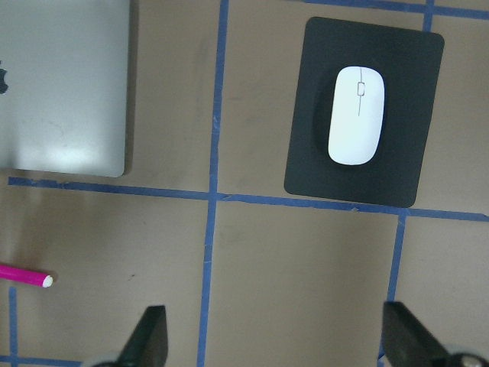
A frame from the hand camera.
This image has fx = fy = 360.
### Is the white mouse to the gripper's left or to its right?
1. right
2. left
1

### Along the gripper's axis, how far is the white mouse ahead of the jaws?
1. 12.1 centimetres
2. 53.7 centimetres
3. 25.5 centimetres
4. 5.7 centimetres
3

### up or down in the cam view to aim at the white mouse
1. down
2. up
2

